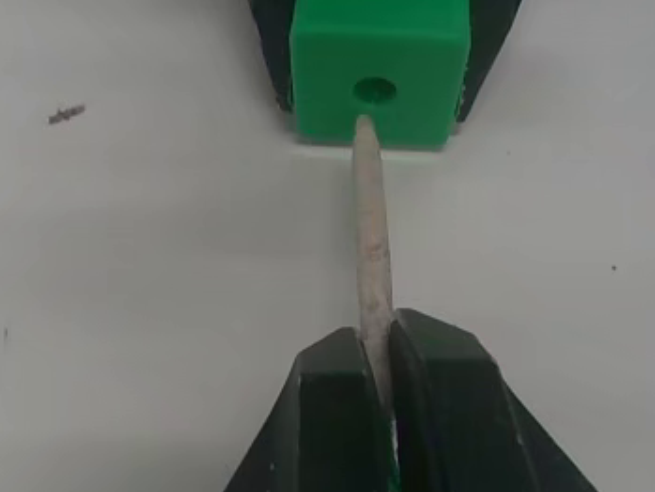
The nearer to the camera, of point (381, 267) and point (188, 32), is point (381, 267).
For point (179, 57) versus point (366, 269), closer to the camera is point (366, 269).
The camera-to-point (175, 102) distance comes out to 152mm.
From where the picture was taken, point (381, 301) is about 108mm away.
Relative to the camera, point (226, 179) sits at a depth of 144mm.
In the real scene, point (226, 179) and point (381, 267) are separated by 43mm, point to point.
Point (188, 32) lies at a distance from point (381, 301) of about 83mm.
